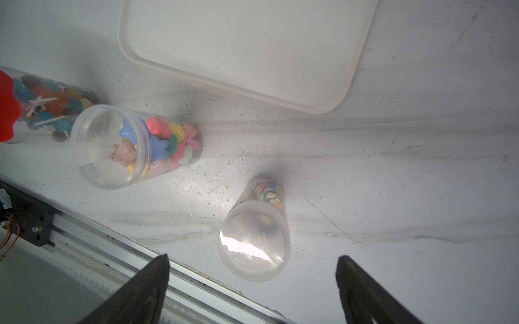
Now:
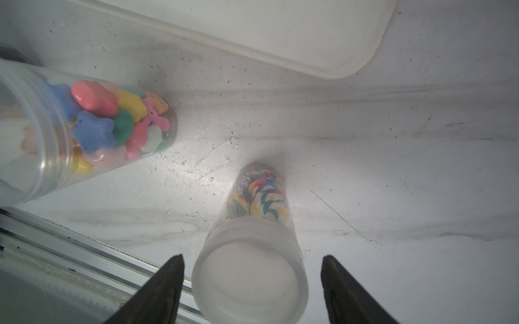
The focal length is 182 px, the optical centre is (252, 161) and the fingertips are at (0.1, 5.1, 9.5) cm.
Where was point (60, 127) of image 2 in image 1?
[147, 144]
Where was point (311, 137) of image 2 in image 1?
[303, 155]
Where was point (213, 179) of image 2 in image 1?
[228, 187]
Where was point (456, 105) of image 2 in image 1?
[412, 132]
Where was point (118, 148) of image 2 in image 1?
[167, 160]
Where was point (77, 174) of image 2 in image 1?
[146, 174]
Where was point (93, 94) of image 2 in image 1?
[158, 125]
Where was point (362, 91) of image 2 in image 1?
[340, 122]
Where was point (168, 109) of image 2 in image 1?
[196, 134]
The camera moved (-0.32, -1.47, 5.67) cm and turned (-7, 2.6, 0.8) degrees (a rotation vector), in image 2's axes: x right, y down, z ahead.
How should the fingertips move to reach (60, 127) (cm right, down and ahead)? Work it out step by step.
Match in image 1: (147, 144)
Lens distortion: small
Corrected for the turn = (147, 144) rotated by (7, -2.6, -0.8) degrees = (133, 122)
Shift in x = 133 - 60 = 73 px
Pixels from centre = 133 - 252 = -119 px
Depth = (focal length × move right - pixels from centre × move ahead) / shift = (182 × (-0.32) - (-119) × 5.67) / 73 = (-58.24 - (-674.73)) / 73 = 616.49 / 73 = 8.4 cm
Right of the camera = (x - centre x) × depth / focal length = (60 - 252) × 8.4 / 182 = -8.9 cm
Down from the camera = (y - centre y) × depth / focal length = (127 - 161) × 8.4 / 182 = -1.6 cm
Offset = (right, down, depth) - fingertips = (-8.9, -1.6, 8.4) - (0.1, 5.1, 9.5) = (-9.0, -6.7, -1.1) cm
Would closing now pinch that exact spot? no
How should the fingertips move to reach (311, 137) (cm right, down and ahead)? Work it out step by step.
Match in image 1: (303, 155)
Lens distortion: small
Corrected for the turn = (303, 155) rotated by (7, -2.6, -0.8) degrees = (294, 132)
Shift in x = 294 - 311 = -17 px
Pixels from centre = 294 - 252 = 42 px
Depth = (focal length × move right - pixels from centre × move ahead) / shift = (182 × (-0.32) - 42 × 5.67) / (-17) = (-58.24 - 238.14) / (-17) = -296.38 / (-17) = 17.4 cm
Right of the camera = (x - centre x) × depth / focal length = (311 - 252) × 17.4 / 182 = 5.6 cm
Down from the camera = (y - centre y) × depth / focal length = (137 - 161) × 17.4 / 182 = -2.3 cm
Offset = (right, down, depth) - fingertips = (5.6, -2.3, 17.4) - (0.1, 5.1, 9.5) = (5.5, -7.4, 7.9) cm
Would closing now pinch that exact spot? no
